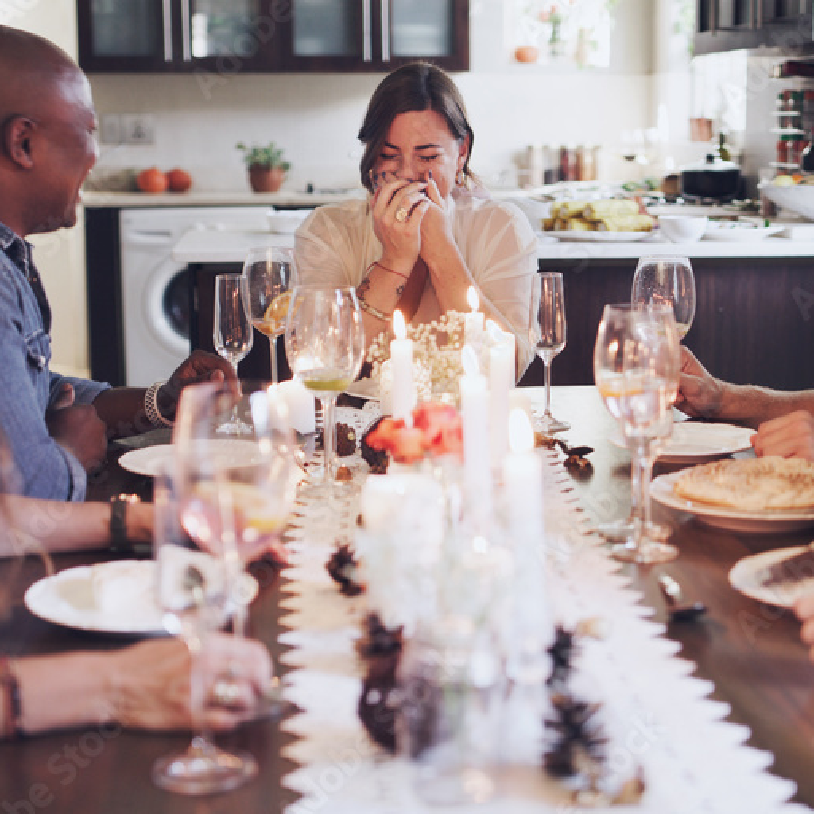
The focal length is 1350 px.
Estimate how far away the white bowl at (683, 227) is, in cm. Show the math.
Edges: (658, 227), (706, 229)
Real span ≈ 13.2 cm
Span in the image = √((706 - 658)² + (229 - 227)²) = 48 px
Distance = focal length · real span / span in the image = 1350 · 13.2 / 48 = 371.2 cm
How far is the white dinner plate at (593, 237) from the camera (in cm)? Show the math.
Edges: (545, 235), (652, 237)
Real span ≈ 29.4 cm
Span in the image = √((652 - 545)² + (237 - 235)²) = 107 px
Distance = focal length · real span / span in the image = 1350 · 29.4 / 107 = 370.9 cm
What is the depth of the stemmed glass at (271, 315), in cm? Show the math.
Edges: (293, 254), (270, 380)
Real span ≈ 20.2 cm
Span in the image = √((293 - 270)² + (380 - 254)²) = 128 px
Distance = focal length · real span / span in the image = 1350 · 20.2 / 128 = 213.0 cm
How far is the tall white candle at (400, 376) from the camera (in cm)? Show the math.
Edges: (401, 311), (401, 419)
Real span ≈ 13.2 cm
Span in the image = 419 - 311 = 108 px
Distance = focal length · real span / span in the image = 1350 · 13.2 / 108 = 165.0 cm
